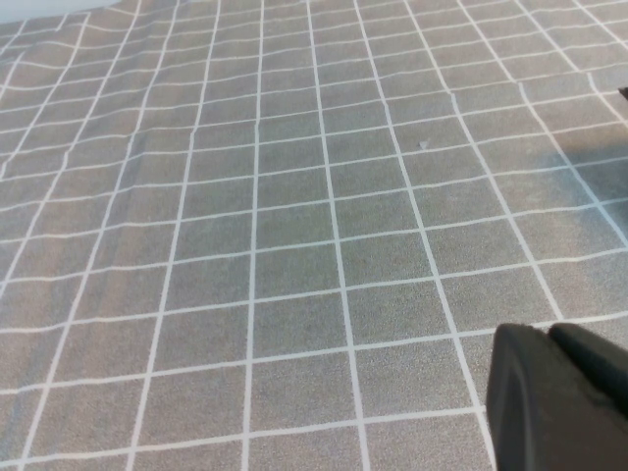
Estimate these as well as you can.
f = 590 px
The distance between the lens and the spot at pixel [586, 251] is 0.33 m.
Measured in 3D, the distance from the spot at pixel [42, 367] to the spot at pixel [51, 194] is 0.16 m.
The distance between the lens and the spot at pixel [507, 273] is 0.32 m.
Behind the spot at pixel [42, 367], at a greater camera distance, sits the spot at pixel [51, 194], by 0.12 m.
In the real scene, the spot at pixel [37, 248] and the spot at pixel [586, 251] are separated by 0.33 m, point to point.
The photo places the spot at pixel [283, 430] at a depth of 0.26 m.
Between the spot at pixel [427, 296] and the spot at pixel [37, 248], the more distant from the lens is the spot at pixel [37, 248].
